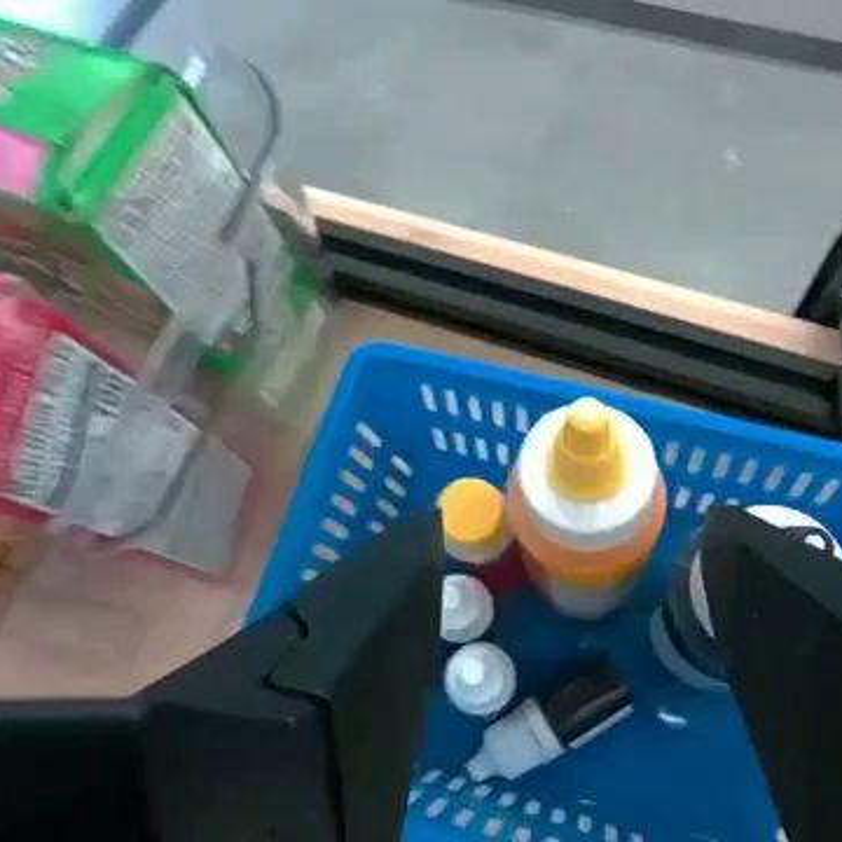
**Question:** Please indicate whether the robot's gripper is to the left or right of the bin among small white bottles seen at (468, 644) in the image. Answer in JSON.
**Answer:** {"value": "right"}

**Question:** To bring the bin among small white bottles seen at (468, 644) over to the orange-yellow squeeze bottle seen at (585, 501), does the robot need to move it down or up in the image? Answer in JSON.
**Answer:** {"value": "up"}

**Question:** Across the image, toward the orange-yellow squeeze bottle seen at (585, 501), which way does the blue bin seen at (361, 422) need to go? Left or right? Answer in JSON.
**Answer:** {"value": "right"}

